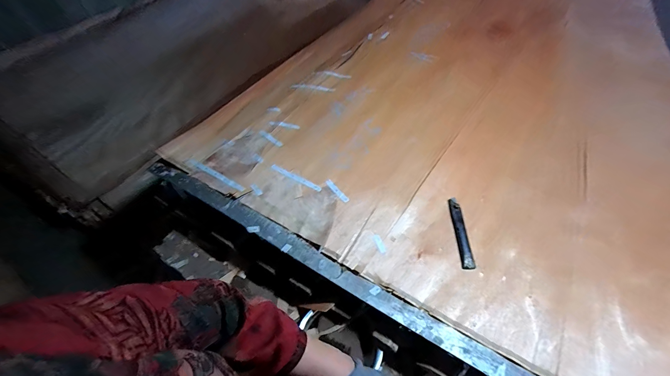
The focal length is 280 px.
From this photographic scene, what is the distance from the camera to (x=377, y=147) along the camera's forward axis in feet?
2.482

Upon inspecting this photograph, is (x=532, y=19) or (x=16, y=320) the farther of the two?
(x=532, y=19)

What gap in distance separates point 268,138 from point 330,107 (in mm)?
237

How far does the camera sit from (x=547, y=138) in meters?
0.754

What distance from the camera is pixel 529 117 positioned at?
800mm

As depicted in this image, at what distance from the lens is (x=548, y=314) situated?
1.684 ft

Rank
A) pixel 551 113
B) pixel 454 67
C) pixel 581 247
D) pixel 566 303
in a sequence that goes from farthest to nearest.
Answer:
pixel 454 67 > pixel 551 113 > pixel 581 247 > pixel 566 303

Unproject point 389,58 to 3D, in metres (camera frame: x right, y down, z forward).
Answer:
(0.196, -0.470, 1.026)

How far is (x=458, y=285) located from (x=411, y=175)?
27.2 centimetres

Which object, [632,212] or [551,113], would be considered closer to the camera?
[632,212]

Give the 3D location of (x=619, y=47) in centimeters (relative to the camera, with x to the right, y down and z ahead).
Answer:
(102.1, -50.5, 101.9)

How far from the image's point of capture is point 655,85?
89.7 cm

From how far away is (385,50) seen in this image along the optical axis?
1060 millimetres

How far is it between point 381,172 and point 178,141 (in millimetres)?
551

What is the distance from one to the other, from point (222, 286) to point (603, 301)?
65.2 cm

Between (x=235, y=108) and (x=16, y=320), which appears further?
(x=235, y=108)

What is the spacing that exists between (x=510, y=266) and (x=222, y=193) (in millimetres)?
637

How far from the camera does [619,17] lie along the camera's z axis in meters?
1.163

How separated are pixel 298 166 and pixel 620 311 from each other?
27.36 inches

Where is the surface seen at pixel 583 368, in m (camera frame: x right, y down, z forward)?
(0.403, 0.293, 0.460)

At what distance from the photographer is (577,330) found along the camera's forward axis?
493 mm

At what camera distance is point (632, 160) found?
2.326 ft

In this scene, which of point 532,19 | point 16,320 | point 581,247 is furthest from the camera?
point 532,19
